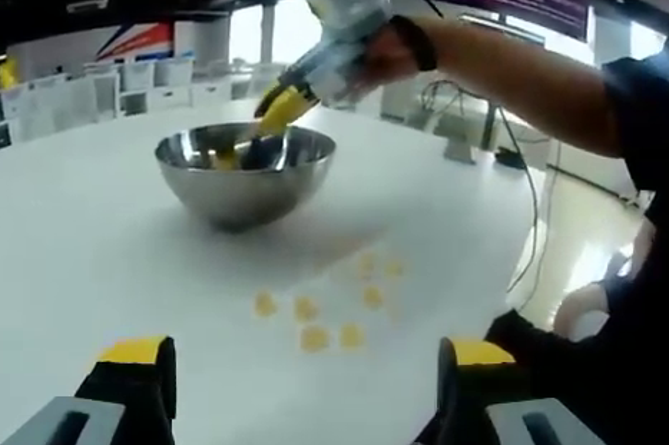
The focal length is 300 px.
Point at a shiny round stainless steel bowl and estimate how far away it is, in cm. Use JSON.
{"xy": [251, 189], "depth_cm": 25.3}
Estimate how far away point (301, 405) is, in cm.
14.8
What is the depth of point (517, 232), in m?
0.345
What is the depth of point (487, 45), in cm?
25.3
